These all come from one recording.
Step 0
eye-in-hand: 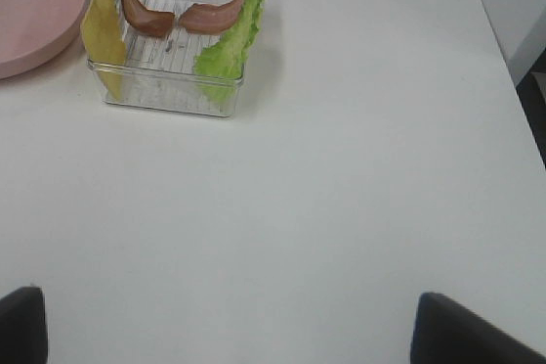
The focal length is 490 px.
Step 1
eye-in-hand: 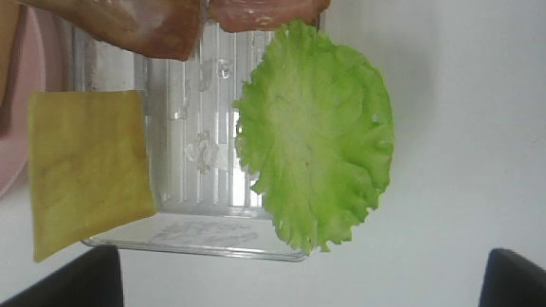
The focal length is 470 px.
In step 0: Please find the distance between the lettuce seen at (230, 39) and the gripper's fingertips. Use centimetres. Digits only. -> 36.0
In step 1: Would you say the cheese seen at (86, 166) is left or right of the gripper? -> left
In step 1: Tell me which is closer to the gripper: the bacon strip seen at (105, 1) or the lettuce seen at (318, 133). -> lettuce
